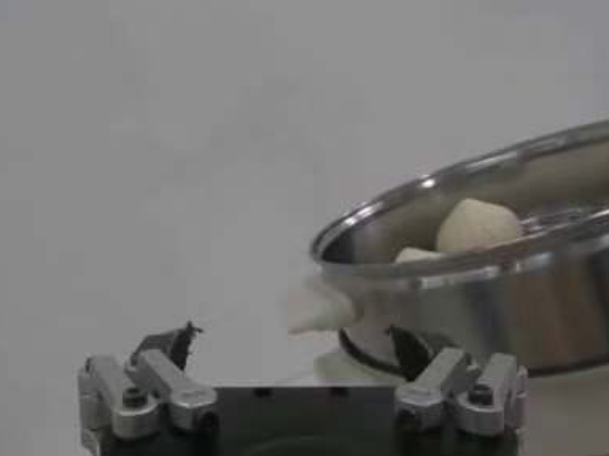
> Which is closer to where the photo was taken from, the spot at pixel (463, 305) or the spot at pixel (185, 162)?
The spot at pixel (463, 305).
> Which is closer to where the photo was taken from, the spot at pixel (51, 226) or the spot at pixel (342, 243)?
The spot at pixel (342, 243).
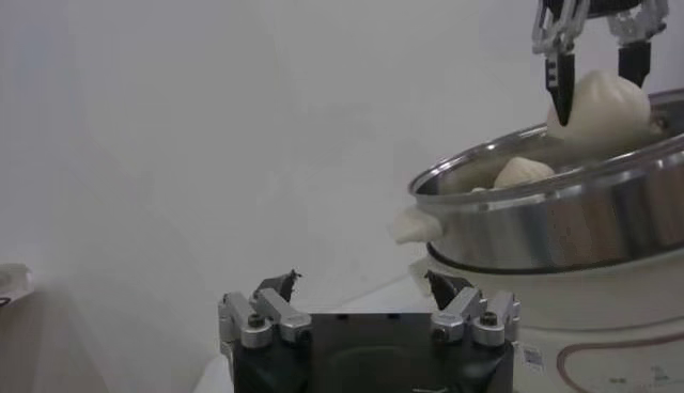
> Which is closer to where the photo was taken from, the spot at pixel (530, 244) or the spot at pixel (372, 21)?
The spot at pixel (530, 244).
> Which is closer to where the photo was taken from, the spot at pixel (222, 145) or the spot at pixel (615, 183)?
The spot at pixel (615, 183).
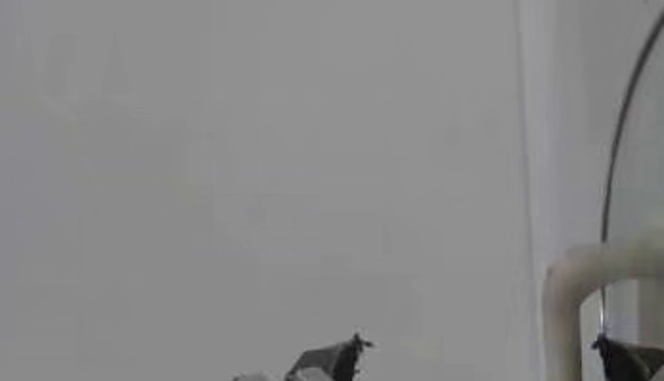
> Which is closer to where the photo was taken from, the spot at pixel (599, 52) or the spot at pixel (387, 2)?
The spot at pixel (599, 52).
> Which is closer to where the photo was taken from, the spot at pixel (31, 314) or the spot at pixel (536, 87)?
The spot at pixel (536, 87).
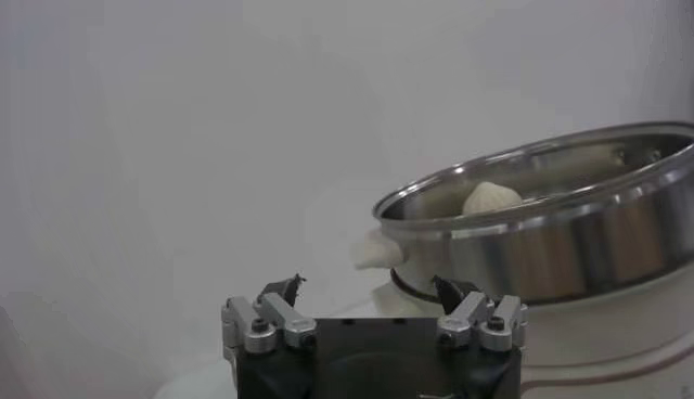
> Which is closer to where the photo was taken from, the spot at pixel (668, 261) or the spot at pixel (489, 91)?
The spot at pixel (668, 261).
> Which is closer to where the photo was taken from, the spot at pixel (585, 190) or the spot at pixel (416, 167)?
The spot at pixel (585, 190).
